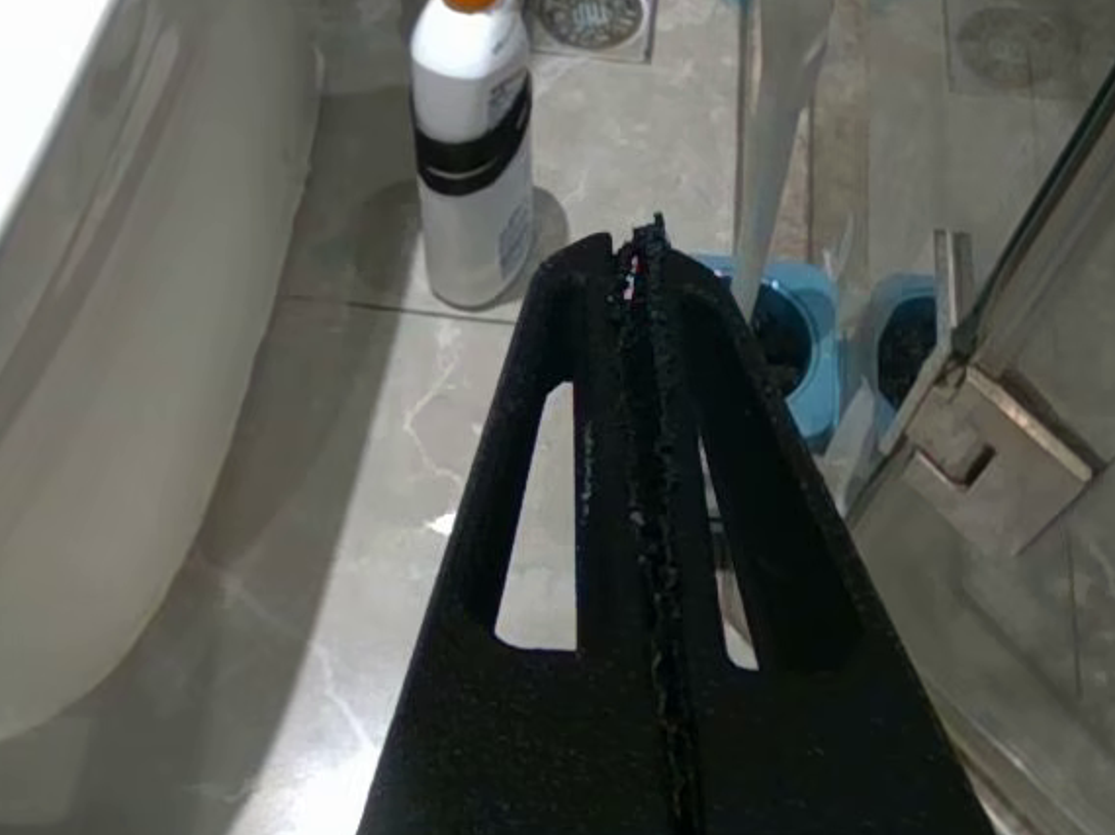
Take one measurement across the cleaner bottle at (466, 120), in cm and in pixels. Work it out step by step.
Physical span ≈ 6.9 cm
Edges: (411, 123), (530, 117)
Span in pixels = √((530 − 411)² + (123 − 117)²) = 119 px
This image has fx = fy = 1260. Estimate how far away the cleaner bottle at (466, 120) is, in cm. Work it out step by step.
Distance = focal length × physical span / span in pixels = 1260 × 6.9 / 119 = 73.1 cm
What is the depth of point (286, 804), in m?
0.685
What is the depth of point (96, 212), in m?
0.440
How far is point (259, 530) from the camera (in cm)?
75.9
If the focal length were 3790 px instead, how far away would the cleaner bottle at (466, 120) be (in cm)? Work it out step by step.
Distance = focal length × physical span / span in pixels = 3790 × 6.9 / 119 = 219.8 cm
